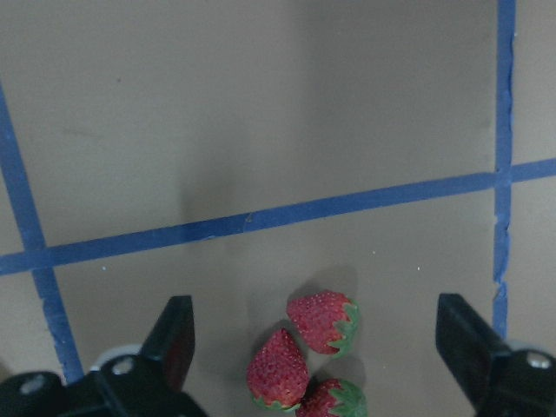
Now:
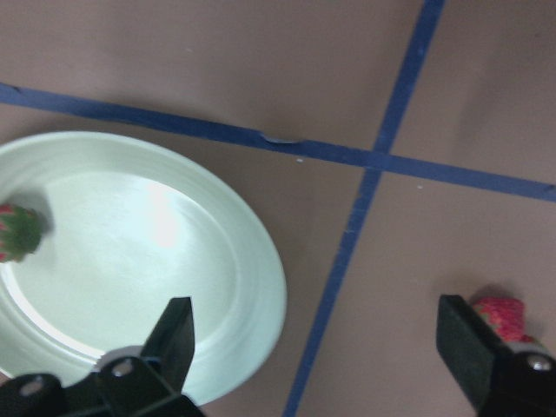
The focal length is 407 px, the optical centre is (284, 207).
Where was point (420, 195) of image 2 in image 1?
[111, 275]
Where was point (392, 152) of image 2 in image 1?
[48, 244]
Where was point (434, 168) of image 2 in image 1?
[107, 243]
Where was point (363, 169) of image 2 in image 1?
[30, 273]
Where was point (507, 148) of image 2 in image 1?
[171, 194]
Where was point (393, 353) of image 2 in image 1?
out of view
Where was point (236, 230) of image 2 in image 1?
out of view
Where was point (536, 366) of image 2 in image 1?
on the gripper
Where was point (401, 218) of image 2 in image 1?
[108, 307]
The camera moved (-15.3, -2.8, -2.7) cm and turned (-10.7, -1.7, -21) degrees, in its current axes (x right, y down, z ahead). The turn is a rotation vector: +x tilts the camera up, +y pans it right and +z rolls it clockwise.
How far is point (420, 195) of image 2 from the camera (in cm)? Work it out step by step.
Match in image 1: (111, 275)
Lens distortion: small
Without the rotation = (111, 275) rotated by (10.7, 1.7, 21) degrees = (126, 136)
Disparity in x = 126 - 420 = -294 px
Pixels from centre = 126 - 284 = -158 px
Depth = (focal length · move right - pixels from centre · move ahead) / disparity = (407 · (-15.3) - (-158) · (-2.7)) / (-294) = (-6227.1 - 426.6) / (-294) = -6653.7 / (-294) = 22.6 cm
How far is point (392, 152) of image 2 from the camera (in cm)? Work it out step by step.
Match in image 1: (48, 244)
Lens distortion: small
Without the rotation = (48, 244) rotated by (10.7, 1.7, 21) degrees = (75, 84)
Disparity in x = 75 - 392 = -317 px
Pixels from centre = 75 - 284 = -209 px
Depth = (focal length · move right - pixels from centre · move ahead) / disparity = (407 · (-15.3) - (-209) · (-2.7)) / (-317) = (-6227.1 - 564.3) / (-317) = -6791.4 / (-317) = 21.4 cm
